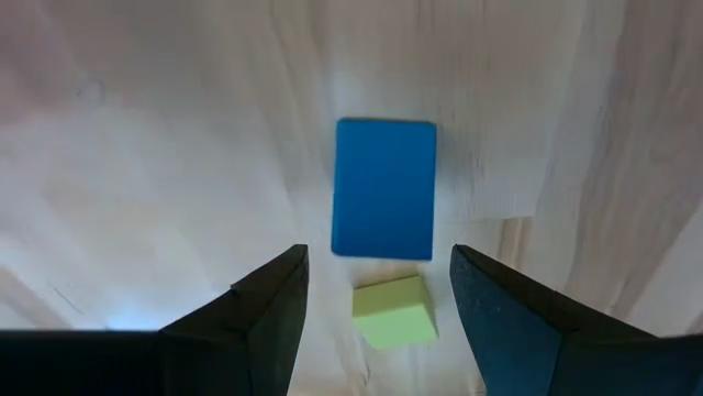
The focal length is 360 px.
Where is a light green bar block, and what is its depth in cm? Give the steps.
Pixel: (391, 311)
Opposite edges: (354, 322), (431, 307)
Size in pixels = √((431 - 354)² + (322 - 307)²) = 78 px
True size ≈ 3.3 cm
Distance from the camera = focal length × true size / size in pixels = 360 × 3.3 / 78 = 15.2 cm
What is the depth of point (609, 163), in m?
0.12
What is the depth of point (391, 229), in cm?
10.2
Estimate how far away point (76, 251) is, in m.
0.15
